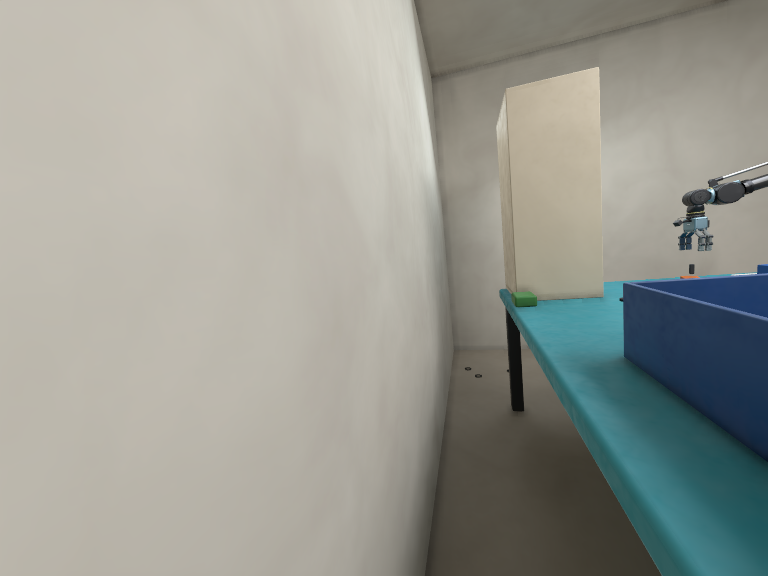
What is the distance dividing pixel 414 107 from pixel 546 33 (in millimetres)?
1673

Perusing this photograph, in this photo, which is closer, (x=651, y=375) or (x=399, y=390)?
(x=651, y=375)

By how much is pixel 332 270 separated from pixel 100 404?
33.6 centimetres

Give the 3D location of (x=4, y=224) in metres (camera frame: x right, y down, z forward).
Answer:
(-0.183, -0.031, 0.145)

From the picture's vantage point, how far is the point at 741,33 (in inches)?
85.30

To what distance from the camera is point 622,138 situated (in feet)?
8.004

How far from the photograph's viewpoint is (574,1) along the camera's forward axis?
6.607ft

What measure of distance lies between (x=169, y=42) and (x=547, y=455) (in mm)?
1865

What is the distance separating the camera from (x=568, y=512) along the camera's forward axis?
1.161 meters

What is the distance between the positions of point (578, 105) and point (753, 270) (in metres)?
2.403

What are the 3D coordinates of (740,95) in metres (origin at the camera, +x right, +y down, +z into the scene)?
(2.623, -1.416, 2.216)

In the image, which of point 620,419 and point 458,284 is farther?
point 458,284

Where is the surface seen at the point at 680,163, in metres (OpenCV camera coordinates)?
(2.328, -0.978, 2.365)

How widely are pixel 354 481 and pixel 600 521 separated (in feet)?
3.832

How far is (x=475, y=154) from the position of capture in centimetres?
274.4

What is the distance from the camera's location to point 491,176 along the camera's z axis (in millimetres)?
2735

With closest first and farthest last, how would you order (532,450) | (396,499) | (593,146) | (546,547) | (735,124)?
(396,499)
(546,547)
(593,146)
(532,450)
(735,124)

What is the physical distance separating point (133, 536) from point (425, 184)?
5.890 ft

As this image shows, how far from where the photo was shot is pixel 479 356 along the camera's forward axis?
2820 mm

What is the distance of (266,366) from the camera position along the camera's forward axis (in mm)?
319

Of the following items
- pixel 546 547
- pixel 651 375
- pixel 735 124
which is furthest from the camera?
pixel 735 124

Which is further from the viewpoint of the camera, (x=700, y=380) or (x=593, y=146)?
(x=593, y=146)

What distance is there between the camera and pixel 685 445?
418 mm
